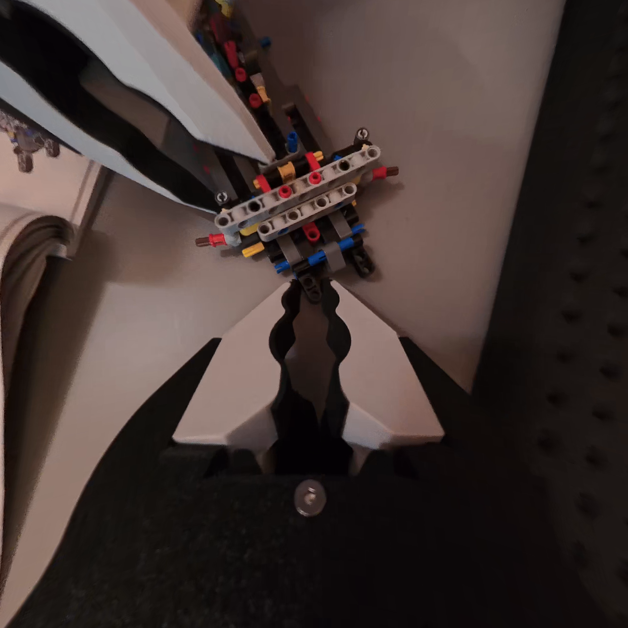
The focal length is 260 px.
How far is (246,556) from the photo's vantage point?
43 mm

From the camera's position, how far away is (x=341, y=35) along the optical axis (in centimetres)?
17.7

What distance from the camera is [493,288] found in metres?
0.157

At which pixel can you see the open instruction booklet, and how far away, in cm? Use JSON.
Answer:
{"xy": [27, 254], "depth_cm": 12.8}

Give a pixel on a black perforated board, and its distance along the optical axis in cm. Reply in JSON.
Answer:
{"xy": [560, 305], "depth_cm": 13.4}

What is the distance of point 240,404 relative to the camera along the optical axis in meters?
0.072

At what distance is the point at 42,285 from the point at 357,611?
0.664 feet

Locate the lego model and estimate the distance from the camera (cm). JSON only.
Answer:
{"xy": [299, 200], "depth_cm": 12.9}

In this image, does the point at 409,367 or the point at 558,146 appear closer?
the point at 409,367

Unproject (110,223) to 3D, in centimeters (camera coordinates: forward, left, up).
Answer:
(15.4, 11.9, 5.3)

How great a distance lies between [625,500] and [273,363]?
176mm

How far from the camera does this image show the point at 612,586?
4.57 inches

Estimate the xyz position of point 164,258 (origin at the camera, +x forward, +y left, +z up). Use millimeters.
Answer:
(153, 87, 32)

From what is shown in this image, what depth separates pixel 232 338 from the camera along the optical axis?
9.6 centimetres

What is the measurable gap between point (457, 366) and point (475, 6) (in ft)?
0.813

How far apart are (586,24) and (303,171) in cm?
20.9

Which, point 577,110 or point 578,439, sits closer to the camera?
point 578,439

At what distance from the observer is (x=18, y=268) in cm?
12.6

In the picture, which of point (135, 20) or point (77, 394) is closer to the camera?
point (135, 20)

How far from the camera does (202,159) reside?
160 millimetres
